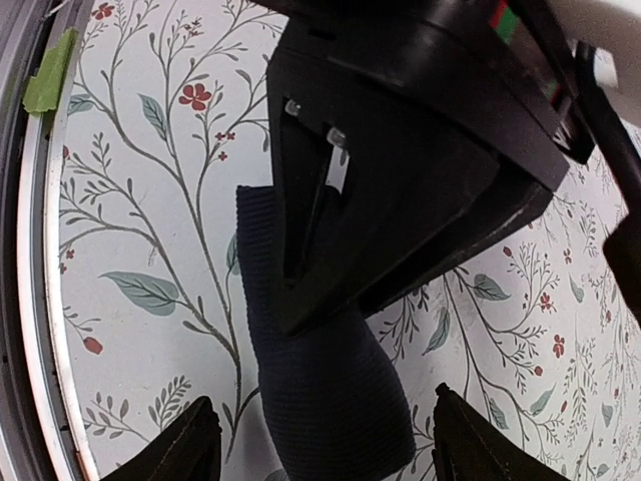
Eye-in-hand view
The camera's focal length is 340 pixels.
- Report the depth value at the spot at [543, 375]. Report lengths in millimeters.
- 181 mm
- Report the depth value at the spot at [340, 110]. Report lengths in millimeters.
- 62 mm
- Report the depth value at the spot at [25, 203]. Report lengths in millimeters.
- 125 mm
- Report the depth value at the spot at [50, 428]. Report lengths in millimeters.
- 106 mm
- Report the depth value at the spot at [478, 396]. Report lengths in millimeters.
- 161 mm
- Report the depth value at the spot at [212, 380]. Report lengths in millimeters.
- 124 mm
